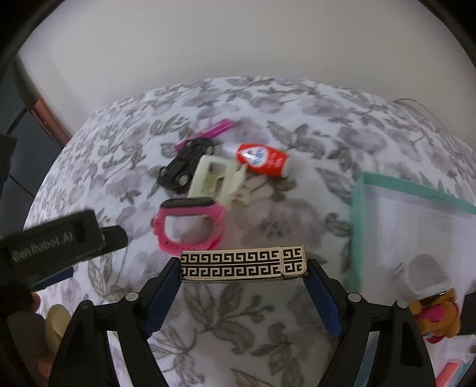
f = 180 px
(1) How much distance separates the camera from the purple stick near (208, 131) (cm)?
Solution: Roughly 21.2 centimetres from the viewpoint.
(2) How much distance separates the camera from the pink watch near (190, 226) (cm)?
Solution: Roughly 16.7 centimetres from the viewpoint.
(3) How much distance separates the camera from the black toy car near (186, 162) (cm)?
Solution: Roughly 17.2 centimetres from the viewpoint.
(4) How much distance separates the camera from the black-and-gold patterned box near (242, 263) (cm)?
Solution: Roughly 10.7 centimetres from the viewpoint.
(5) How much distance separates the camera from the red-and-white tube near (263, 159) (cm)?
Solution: Roughly 16.5 centimetres from the viewpoint.
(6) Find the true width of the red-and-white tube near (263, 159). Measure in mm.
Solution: Around 28 millimetres, I'd say.
